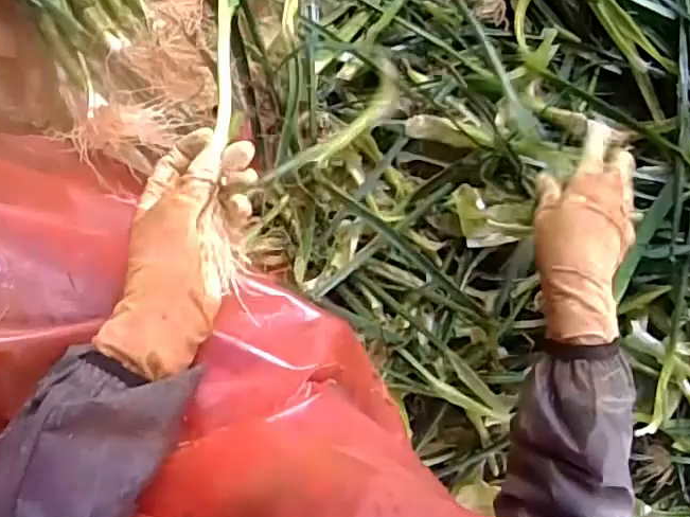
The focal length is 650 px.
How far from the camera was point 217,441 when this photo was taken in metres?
0.379

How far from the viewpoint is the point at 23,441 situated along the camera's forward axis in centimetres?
29.8

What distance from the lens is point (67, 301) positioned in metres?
0.381

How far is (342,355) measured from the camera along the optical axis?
1.522 feet

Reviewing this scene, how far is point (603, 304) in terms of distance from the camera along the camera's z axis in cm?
44.3

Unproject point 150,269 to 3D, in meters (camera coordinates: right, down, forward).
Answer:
(-0.111, 0.006, 0.359)

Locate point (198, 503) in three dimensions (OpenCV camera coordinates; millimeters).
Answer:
(-80, 143, 355)

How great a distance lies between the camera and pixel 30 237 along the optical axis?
0.374m

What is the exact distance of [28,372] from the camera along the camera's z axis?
35.4 centimetres

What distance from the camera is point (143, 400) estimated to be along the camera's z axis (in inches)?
13.06

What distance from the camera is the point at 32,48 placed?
59.9 centimetres

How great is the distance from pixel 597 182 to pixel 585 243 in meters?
0.060

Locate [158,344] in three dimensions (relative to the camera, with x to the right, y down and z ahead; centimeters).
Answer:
(-10.5, 4.9, 35.6)
